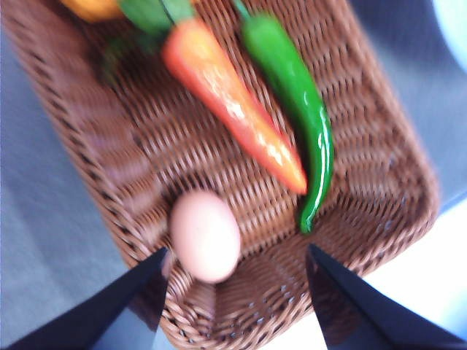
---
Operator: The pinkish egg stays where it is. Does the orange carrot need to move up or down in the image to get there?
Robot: Down.
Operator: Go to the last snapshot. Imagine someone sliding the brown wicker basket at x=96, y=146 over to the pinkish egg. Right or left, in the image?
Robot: Right.
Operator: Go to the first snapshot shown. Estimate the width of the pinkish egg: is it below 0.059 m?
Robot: Yes.
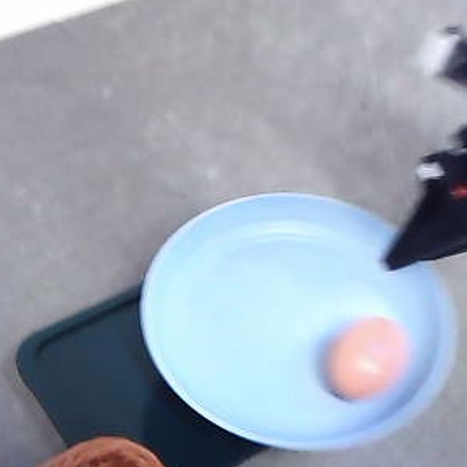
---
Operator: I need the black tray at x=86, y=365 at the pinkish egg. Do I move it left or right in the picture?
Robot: Right.
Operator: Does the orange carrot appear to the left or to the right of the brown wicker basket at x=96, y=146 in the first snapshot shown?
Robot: Right.
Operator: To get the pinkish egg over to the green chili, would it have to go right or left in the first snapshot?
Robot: Right.
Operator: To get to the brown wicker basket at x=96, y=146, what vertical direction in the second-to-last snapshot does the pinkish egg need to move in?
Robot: Up.
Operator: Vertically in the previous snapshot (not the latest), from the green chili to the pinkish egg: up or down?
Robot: Down.
